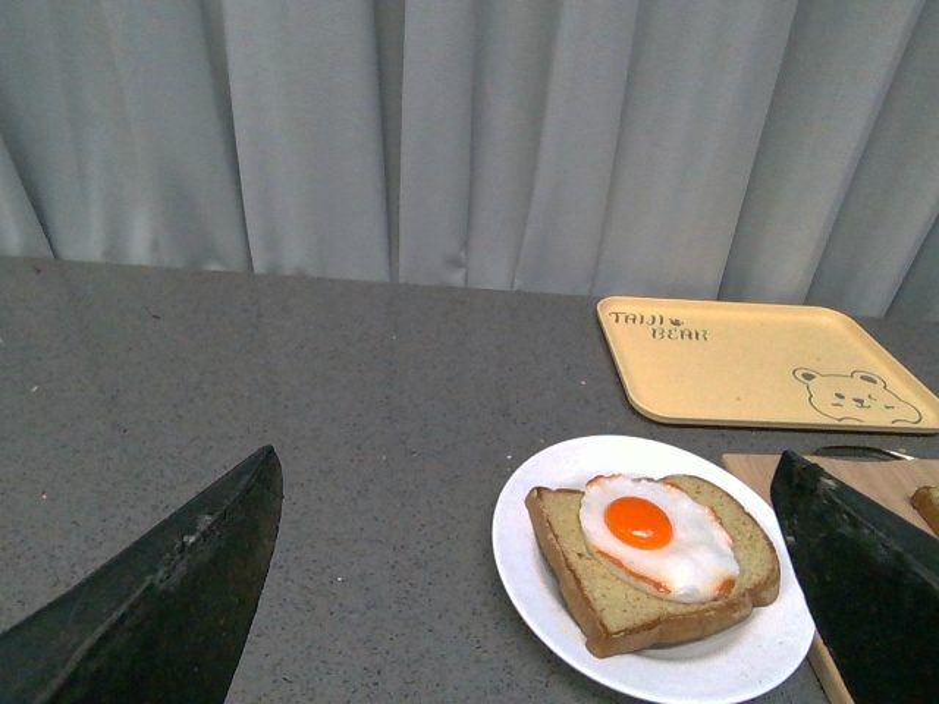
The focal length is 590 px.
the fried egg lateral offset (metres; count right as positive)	0.102
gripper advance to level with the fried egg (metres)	0.162
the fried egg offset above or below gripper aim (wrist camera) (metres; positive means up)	-0.194
